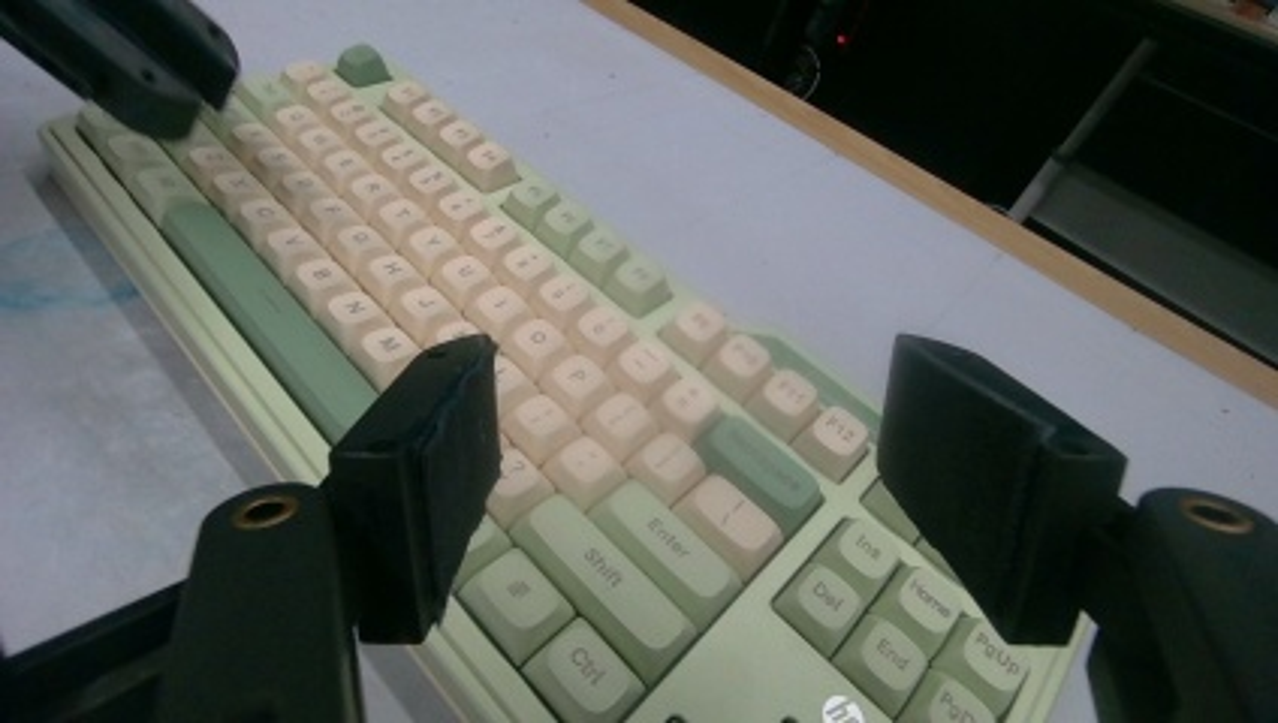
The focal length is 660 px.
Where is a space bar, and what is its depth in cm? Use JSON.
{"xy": [330, 390], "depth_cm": 18.0}
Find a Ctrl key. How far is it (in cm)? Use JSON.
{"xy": [580, 673], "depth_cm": 14.3}
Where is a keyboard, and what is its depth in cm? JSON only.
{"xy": [703, 579], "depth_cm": 16.3}
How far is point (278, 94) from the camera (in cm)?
27.1
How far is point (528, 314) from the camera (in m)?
0.214
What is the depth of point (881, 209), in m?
0.388
